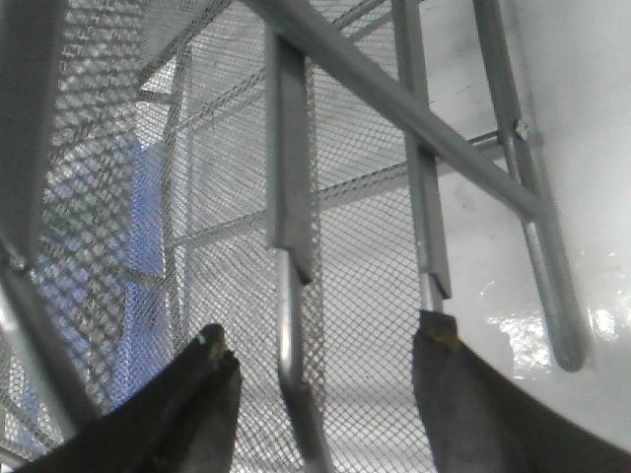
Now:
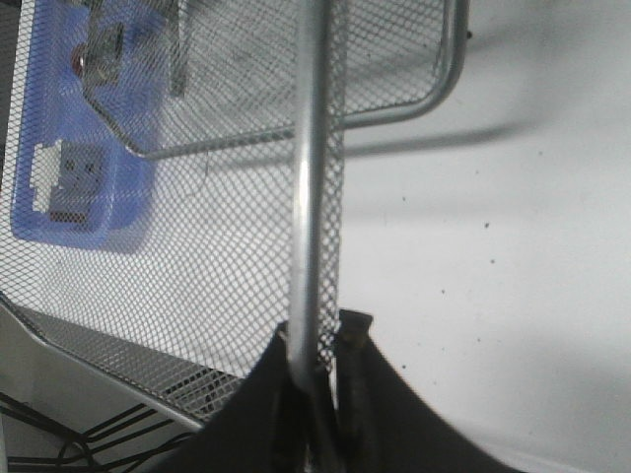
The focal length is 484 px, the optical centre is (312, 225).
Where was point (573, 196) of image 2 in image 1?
out of view
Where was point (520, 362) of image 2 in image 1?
out of view
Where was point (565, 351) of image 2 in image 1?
out of view
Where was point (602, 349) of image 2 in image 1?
out of view
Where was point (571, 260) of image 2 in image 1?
out of view
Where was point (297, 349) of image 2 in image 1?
moved
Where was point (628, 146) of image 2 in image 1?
out of view
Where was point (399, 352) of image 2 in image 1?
out of view
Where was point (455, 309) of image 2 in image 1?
out of view
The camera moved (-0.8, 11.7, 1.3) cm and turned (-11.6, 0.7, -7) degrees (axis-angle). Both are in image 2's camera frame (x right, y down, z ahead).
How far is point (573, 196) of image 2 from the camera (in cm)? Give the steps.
In image 1: out of view, so can't triangulate
Estimated depth ≈ 17.4 cm
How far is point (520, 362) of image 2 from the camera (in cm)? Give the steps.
In image 1: out of view, so can't triangulate
Estimated depth ≈ 18.1 cm
